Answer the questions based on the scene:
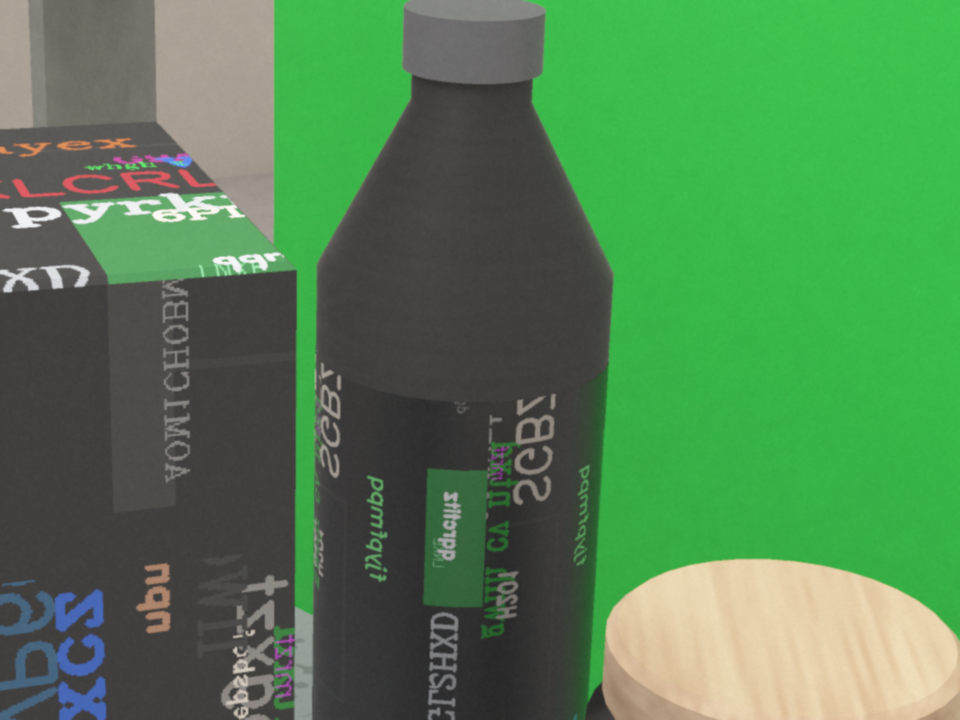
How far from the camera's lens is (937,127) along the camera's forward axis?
80.6cm

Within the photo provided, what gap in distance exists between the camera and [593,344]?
0.440 metres

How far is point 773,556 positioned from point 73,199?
2.314 feet

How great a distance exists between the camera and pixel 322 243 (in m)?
1.070

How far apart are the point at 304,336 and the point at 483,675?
25.94 inches

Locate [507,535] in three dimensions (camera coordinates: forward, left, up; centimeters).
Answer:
(44.0, -0.6, -3.8)

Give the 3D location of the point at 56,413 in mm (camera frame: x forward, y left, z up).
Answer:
(213, 44, -6)

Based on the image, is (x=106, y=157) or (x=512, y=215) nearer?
(x=106, y=157)

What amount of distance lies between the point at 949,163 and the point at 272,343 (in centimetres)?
62.6

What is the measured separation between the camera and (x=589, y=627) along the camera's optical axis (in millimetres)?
472

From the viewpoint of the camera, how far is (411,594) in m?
0.444

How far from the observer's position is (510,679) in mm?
453

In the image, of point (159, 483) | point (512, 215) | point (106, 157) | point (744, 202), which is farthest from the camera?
point (744, 202)

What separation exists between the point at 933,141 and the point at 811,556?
0.644 ft

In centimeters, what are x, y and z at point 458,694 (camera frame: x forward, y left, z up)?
(45.1, 0.5, -7.4)

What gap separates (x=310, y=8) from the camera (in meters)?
1.036

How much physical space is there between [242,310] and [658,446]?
736mm

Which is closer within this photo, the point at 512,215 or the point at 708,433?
the point at 512,215

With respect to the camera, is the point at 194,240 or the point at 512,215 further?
the point at 512,215

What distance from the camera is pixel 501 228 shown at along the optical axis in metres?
0.425

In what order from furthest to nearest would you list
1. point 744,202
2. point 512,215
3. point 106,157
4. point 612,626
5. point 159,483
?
point 744,202
point 512,215
point 612,626
point 106,157
point 159,483

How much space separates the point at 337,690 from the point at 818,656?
0.140 meters

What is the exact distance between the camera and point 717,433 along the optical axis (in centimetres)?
91.7
